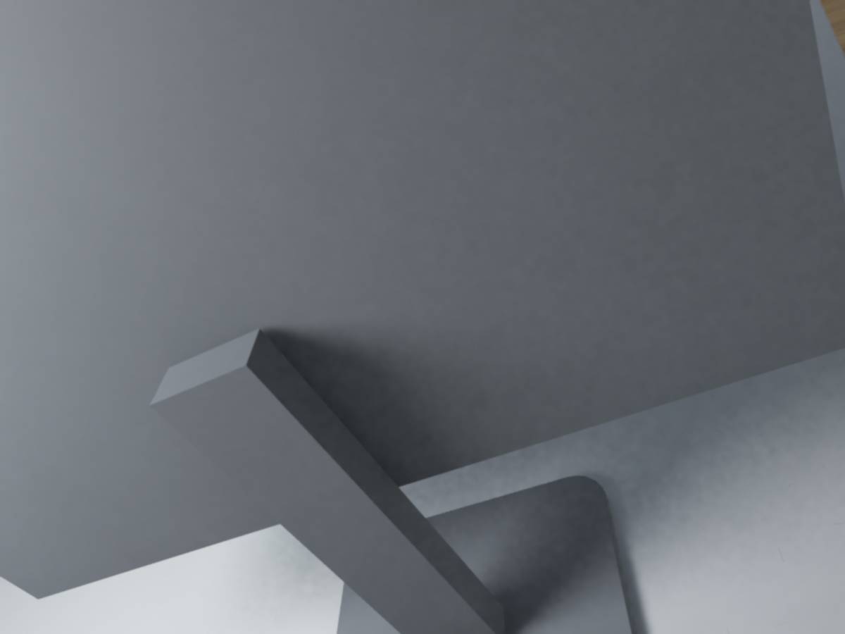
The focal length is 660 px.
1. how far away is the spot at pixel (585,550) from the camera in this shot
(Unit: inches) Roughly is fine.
17 in.
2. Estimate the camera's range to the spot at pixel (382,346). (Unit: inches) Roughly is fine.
12 in.
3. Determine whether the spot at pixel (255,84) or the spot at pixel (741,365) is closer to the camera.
The spot at pixel (255,84).
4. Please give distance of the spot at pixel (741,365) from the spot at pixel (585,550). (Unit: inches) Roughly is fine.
8 in.
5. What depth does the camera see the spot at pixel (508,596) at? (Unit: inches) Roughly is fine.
18 in.
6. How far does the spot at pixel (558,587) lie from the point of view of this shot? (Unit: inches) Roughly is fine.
17 in.
